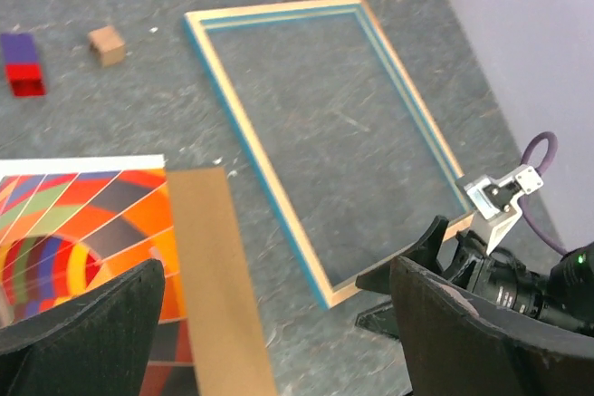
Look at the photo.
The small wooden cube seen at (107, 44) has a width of 3.7cm.
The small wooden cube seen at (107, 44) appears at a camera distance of 45.7cm.
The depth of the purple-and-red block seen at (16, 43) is 41.5cm.
